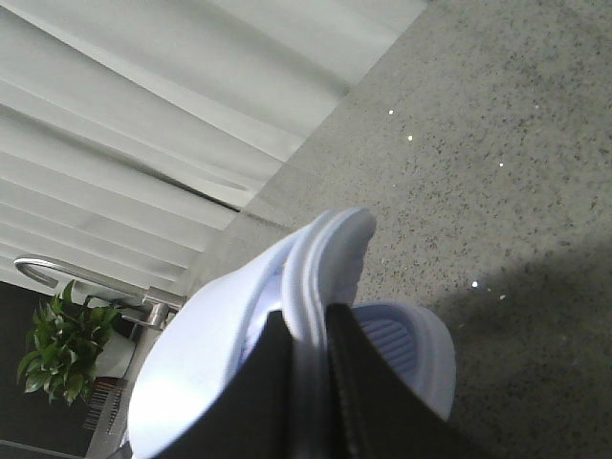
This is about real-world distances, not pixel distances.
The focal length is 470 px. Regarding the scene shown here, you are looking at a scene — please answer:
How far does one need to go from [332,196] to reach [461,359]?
0.309 metres

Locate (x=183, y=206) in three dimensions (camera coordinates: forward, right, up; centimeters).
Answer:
(101.2, -27.3, 2.9)

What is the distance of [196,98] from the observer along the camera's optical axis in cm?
69.9

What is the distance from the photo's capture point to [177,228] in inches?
43.41

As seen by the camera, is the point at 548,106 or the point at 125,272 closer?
the point at 548,106

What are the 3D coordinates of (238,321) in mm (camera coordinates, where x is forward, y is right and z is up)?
(144, -22, -31)

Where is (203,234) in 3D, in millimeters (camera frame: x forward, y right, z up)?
(1112, -253, -36)

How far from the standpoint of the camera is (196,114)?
728 mm

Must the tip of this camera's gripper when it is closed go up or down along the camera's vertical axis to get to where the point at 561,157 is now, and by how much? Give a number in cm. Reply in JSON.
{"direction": "up", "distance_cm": 6.5}

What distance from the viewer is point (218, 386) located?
0.444 feet

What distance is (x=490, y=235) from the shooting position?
0.283 meters

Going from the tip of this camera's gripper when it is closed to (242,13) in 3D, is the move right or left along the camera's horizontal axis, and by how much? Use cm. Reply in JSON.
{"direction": "left", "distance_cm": 8.4}

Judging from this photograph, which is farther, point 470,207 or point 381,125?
point 381,125

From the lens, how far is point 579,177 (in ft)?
0.787

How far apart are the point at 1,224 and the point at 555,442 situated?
1.365 metres

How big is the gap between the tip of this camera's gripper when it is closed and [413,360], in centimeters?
7.7

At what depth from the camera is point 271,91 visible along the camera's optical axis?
66.6 cm

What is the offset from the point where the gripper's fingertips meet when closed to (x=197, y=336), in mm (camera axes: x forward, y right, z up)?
(41, -38, -7)

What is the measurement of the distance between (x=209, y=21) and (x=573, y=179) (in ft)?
1.616

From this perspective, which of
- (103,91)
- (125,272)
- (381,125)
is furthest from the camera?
(125,272)

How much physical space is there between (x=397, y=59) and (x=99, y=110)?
1.584 feet

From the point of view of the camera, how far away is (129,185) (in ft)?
3.172

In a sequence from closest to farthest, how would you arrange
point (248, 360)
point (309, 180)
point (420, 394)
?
1. point (248, 360)
2. point (420, 394)
3. point (309, 180)

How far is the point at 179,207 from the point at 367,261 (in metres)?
0.694

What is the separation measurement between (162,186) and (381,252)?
68.9cm

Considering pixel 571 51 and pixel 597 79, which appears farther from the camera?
pixel 571 51

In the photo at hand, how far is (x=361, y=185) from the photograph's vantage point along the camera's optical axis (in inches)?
19.06
